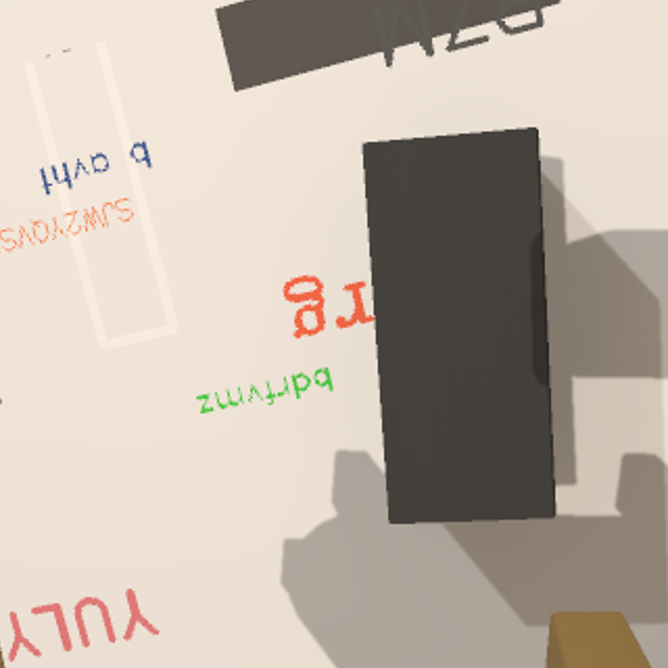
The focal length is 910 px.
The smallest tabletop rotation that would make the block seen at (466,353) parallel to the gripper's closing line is 86 degrees.
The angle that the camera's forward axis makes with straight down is 10 degrees.
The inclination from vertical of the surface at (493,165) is 90 degrees.
